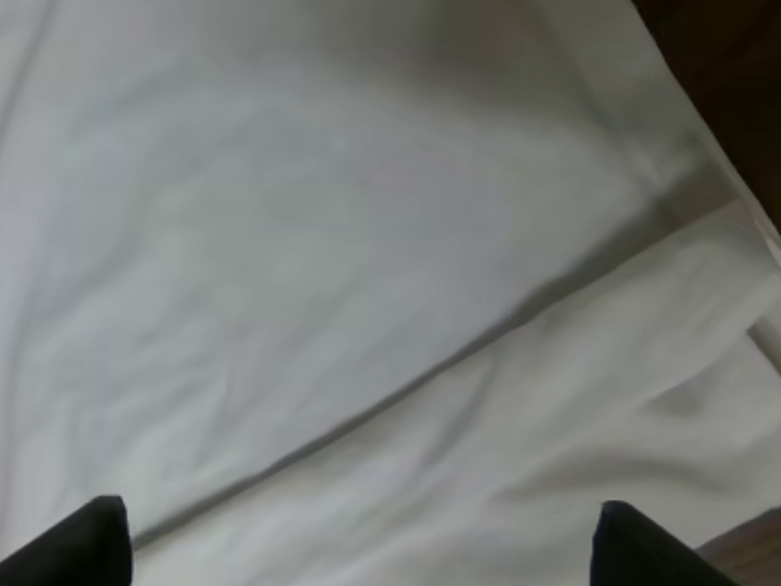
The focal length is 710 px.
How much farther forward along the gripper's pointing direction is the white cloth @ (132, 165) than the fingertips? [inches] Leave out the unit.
6.3

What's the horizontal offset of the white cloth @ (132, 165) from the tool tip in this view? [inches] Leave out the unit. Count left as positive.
+3.0

